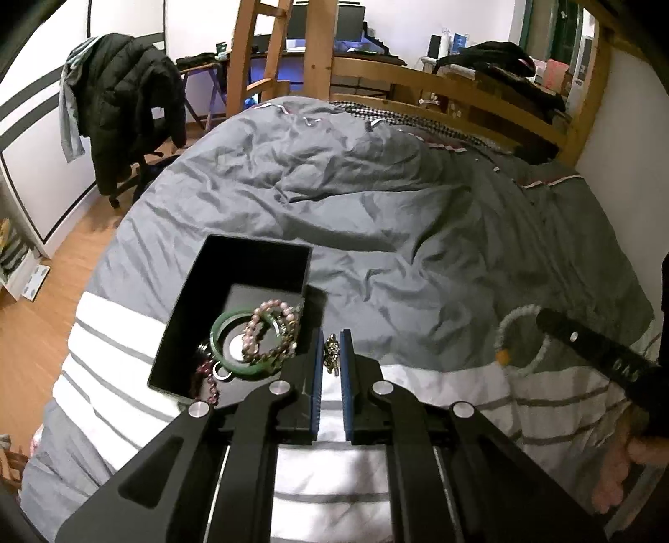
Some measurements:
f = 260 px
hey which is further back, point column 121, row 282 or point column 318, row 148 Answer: The more distant is point column 318, row 148.
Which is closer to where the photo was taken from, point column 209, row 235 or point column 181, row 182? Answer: I'd say point column 209, row 235.
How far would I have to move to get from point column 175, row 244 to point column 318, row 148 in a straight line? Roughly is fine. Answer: Approximately 0.26 metres.
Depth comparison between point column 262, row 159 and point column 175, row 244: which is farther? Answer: It's point column 262, row 159.
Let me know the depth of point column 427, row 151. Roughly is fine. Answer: About 0.44 metres.
